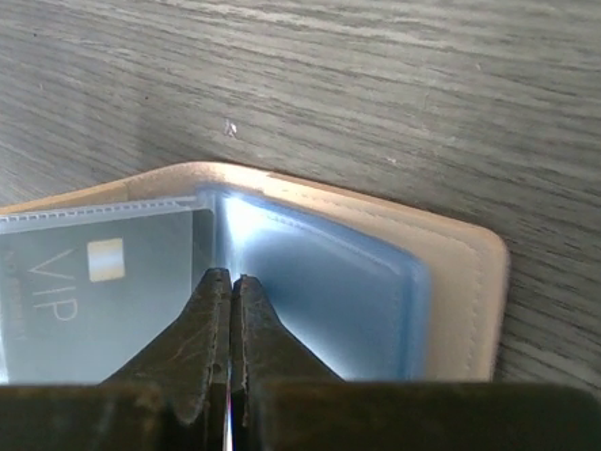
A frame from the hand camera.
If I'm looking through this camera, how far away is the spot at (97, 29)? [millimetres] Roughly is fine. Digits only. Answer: 168
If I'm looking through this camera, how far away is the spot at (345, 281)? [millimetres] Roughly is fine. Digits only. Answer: 129
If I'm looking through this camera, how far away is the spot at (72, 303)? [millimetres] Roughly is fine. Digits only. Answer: 136
